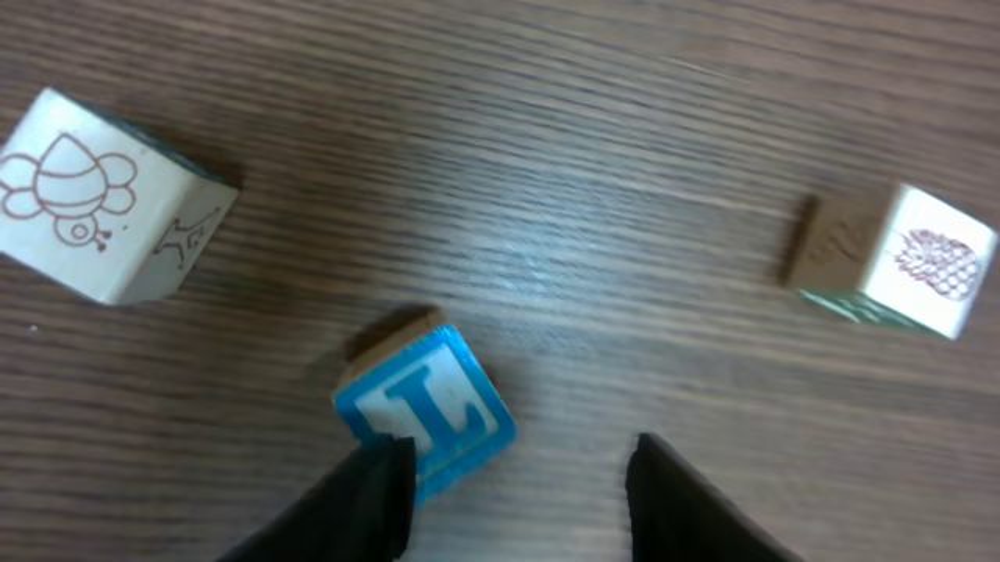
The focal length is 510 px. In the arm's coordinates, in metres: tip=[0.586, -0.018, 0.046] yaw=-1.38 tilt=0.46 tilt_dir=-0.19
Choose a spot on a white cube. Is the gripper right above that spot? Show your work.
White cube: at (113, 208)
Going straight down, the gripper lands at: (483, 433)
Gap right in the picture ≈ -0.074 m
Gap up in the picture ≈ 0.047 m
Picture right, in the arm's axes = (cos(yaw), sin(yaw)) = (cos(-1.38), sin(-1.38)) = (0.190, -0.982)
Picture up, in the arm's axes = (-sin(yaw), cos(yaw)) = (0.982, 0.190)
Move = gap right × picture right + gap up × picture up = -0.074 × (0.190, -0.982) + 0.047 × (0.982, 0.190) = (0.032, 0.082) m
Target = tip + move = (0.586, -0.018) + (0.032, 0.082) = (0.618, 0.064) m
Distance to move = √(0.032² + 0.082²) = 0.088 m
Lined up (within 0.02 m)? 0.088 ≥ 0.02, so no
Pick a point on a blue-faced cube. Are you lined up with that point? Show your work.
Blue-faced cube: at (417, 392)
Going straight down, the gripper lands at: (483, 433)
Gap right in the picture ≈ -0.015 m
Gap up in the picture ≈ 0.009 m
Picture right, in the arm's axes = (cos(yaw), sin(yaw)) = (cos(-1.38), sin(-1.38)) = (0.190, -0.982)
Picture up, in the arm's axes = (-sin(yaw), cos(yaw)) = (0.982, 0.190)
Move = gap right × picture right + gap up × picture up = -0.015 × (0.190, -0.982) + 0.009 × (0.982, 0.190) = (0.006, 0.016) m
Target = tip + move = (0.586, -0.018) + (0.006, 0.016) = (0.592, -0.002) m
Distance to move = √(0.006² + 0.016²) = 0.017 m
Lined up (within 0.02 m)? 0.017 < 0.02, so yes
